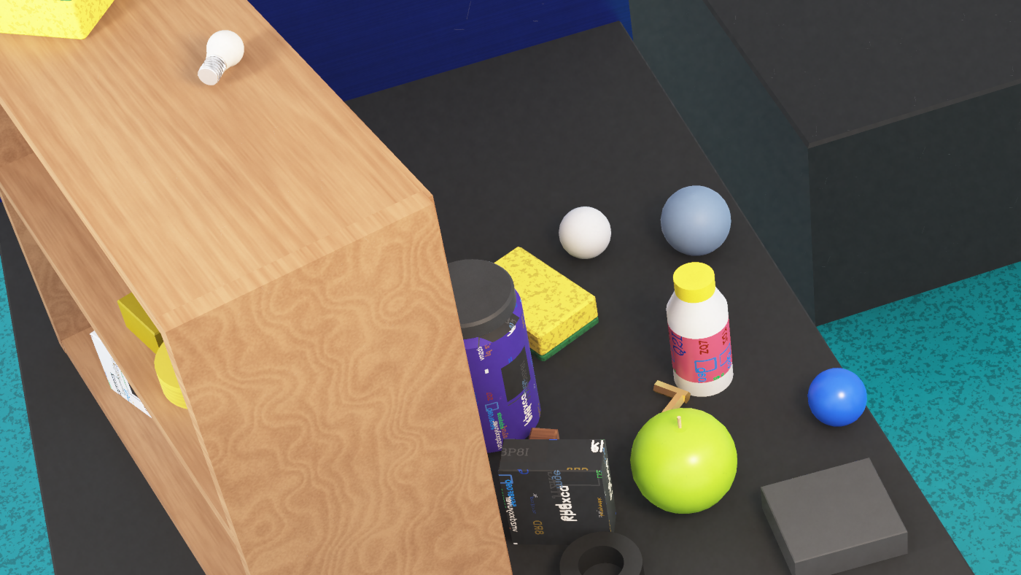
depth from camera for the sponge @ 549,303 Approximately 1.55 m.
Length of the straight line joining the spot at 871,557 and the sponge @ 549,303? It's about 0.34 m.
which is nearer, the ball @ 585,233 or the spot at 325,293 The nearer one is the spot at 325,293.
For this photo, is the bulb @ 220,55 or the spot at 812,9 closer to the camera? That would be the bulb @ 220,55.
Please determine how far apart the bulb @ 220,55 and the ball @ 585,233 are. Straight line: 0.46 m.
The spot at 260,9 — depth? I'd say 1.74 m.
